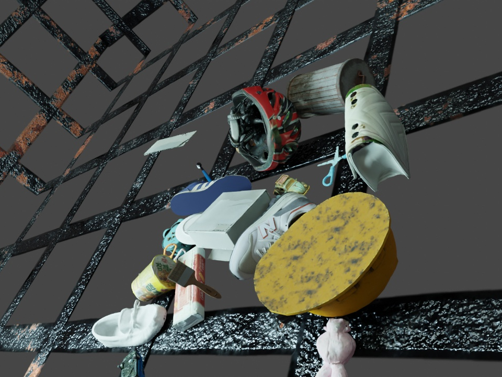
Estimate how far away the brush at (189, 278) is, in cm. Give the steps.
Edges: (171, 270), (221, 297)
True span across the view ≈ 12.5 cm
Span in the image = √((221 - 171)² + (297 - 270)²) = 57 px
Focal length ≈ 480 px
Depth = focal length · true span / span in the image = 480 · 12.5 / 57 = 105.3 cm
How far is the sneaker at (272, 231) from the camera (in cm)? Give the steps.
Edges: (301, 194), (231, 273)
True span across the view ≈ 22.2 cm
Span in the image = √((301 - 231)² + (273 - 194)²) = 106 px
Depth = focal length · true span / span in the image = 480 · 22.2 / 106 = 100.5 cm
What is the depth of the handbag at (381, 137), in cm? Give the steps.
Edges: (361, 84), (375, 192)
True span across the view ≈ 22.3 cm
Span in the image = √((375 - 361)² + (192 - 84)²) = 109 px
Depth = focal length · true span / span in the image = 480 · 22.3 / 109 = 98.2 cm
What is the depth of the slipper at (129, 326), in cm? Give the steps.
Edges: (99, 342), (165, 308)
True span across the view ≈ 18.6 cm
Span in the image = √((165 - 99)² + (342 - 308)²) = 74 px
Depth = focal length · true span / span in the image = 480 · 18.6 / 74 = 120.6 cm
